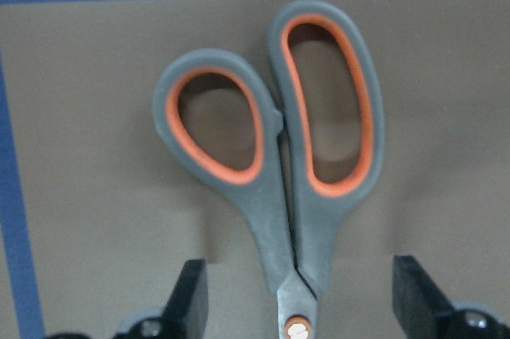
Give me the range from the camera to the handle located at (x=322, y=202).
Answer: 14.7 cm
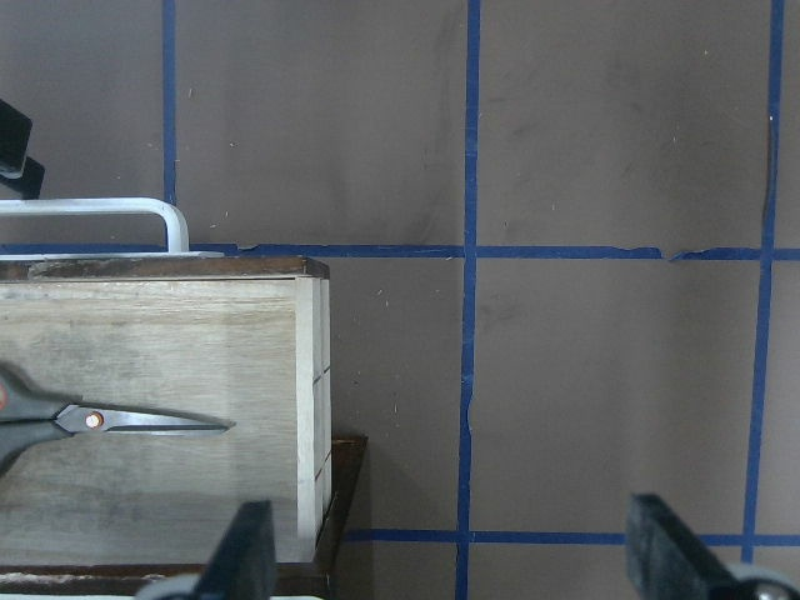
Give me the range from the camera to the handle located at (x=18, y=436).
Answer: 32.9 cm
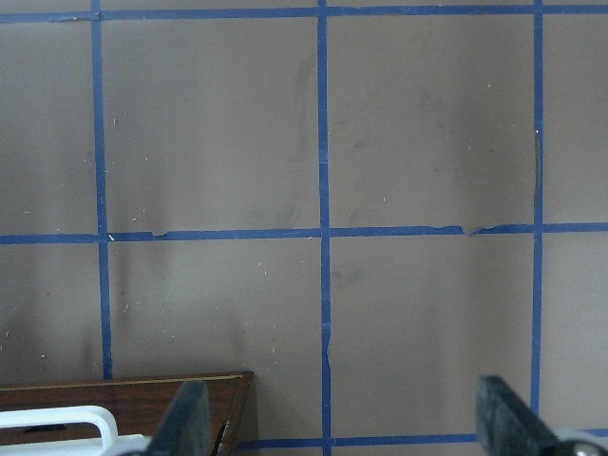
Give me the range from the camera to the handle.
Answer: 35.0 cm
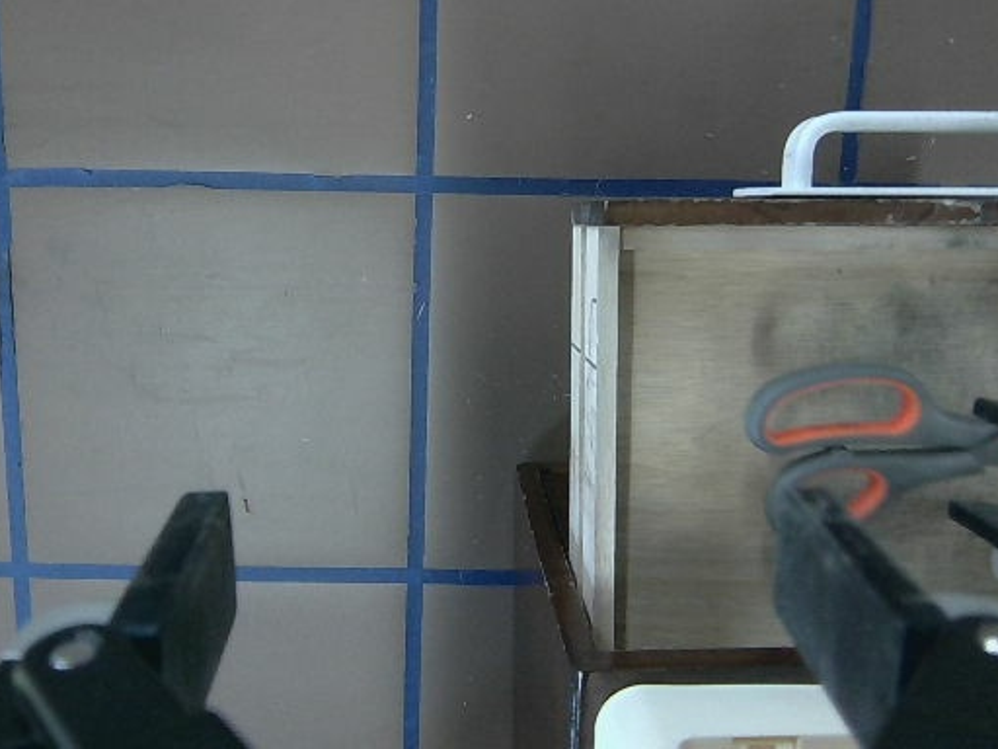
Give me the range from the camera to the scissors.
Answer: 41.0 cm
